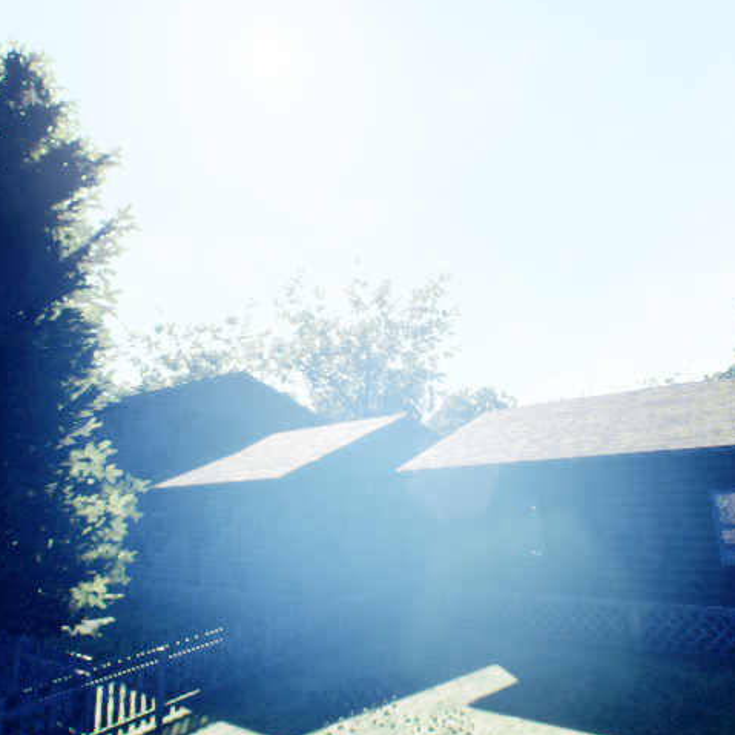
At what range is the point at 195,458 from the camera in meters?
22.3

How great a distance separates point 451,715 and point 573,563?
5.23 m

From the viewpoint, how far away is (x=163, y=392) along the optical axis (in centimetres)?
2247

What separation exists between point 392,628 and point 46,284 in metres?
13.0

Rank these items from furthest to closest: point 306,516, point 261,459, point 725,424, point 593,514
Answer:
1. point 261,459
2. point 306,516
3. point 593,514
4. point 725,424

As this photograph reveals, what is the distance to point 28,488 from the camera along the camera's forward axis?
9830 mm

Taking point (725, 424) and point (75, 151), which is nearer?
point (725, 424)

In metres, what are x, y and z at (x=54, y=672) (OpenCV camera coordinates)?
(-5.70, 5.66, 9.42)

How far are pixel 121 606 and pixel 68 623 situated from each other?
407 inches

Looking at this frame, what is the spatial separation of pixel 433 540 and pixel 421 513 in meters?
1.41

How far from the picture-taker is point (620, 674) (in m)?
9.42

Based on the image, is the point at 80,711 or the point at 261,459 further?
the point at 261,459

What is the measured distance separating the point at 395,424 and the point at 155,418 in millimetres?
11126

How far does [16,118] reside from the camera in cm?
1319

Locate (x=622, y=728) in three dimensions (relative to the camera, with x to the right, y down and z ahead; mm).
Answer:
(4153, 5898, 7424)

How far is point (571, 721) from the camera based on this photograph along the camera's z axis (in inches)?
306

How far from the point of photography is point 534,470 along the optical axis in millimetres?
12861

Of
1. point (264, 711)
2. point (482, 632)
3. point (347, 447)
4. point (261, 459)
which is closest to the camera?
point (264, 711)

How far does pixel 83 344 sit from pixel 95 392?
4.24 ft

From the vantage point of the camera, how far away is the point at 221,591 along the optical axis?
16206 mm

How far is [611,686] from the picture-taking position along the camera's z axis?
8.92 meters

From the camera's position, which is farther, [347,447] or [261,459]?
[261,459]

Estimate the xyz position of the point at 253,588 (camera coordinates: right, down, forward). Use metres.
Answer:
(-3.47, 6.94, 15.44)
